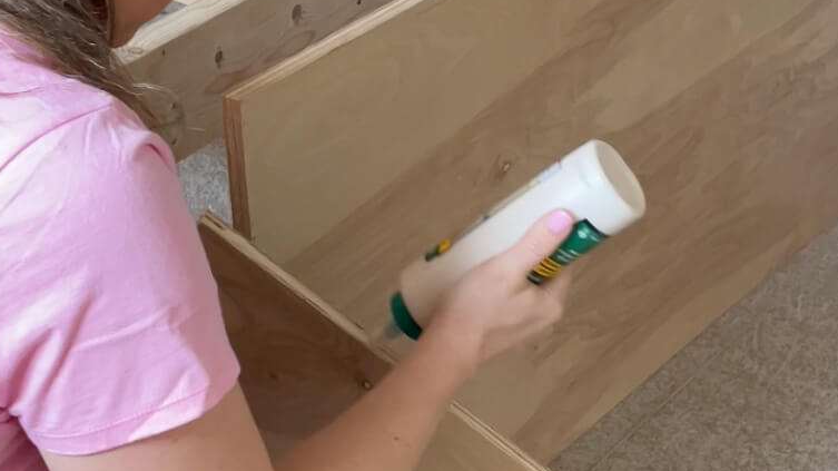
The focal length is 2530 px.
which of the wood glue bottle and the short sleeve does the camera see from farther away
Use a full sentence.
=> Between the wood glue bottle and the short sleeve, the more distant from the lens is the wood glue bottle.
